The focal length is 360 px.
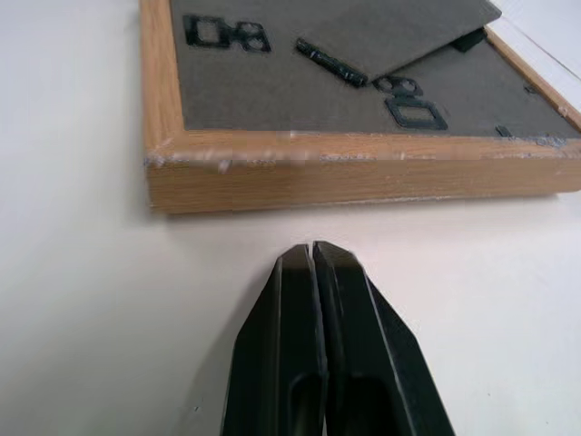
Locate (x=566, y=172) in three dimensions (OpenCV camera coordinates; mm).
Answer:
(105, -17, 133)

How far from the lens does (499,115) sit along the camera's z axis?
0.138 meters

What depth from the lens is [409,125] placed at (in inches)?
4.61

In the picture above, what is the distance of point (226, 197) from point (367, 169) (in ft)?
0.133

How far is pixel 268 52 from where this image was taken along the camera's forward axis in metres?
0.127

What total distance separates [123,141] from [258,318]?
0.084 meters

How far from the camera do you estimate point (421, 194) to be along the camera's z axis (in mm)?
113

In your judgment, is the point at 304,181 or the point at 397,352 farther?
the point at 304,181

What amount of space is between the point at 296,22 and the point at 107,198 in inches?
3.85

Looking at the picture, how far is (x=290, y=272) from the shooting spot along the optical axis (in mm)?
75

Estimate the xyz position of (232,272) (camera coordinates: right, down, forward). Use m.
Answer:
(-0.015, 0.015, 0.099)

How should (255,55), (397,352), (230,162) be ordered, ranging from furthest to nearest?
(255,55) → (230,162) → (397,352)

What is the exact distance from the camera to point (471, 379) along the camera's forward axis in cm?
9.7

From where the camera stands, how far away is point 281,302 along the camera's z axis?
67 mm

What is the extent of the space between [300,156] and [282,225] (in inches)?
0.87

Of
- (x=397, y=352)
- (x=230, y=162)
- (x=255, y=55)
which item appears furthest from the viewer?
(x=255, y=55)

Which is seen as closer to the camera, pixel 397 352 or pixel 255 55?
pixel 397 352

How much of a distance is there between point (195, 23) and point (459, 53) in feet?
0.410

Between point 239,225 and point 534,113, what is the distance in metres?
0.133

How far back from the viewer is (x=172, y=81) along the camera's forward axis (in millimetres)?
97

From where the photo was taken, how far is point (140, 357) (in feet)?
0.273

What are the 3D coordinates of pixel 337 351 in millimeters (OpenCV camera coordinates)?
(9, 23, 60)

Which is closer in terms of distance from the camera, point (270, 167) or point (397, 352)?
point (397, 352)
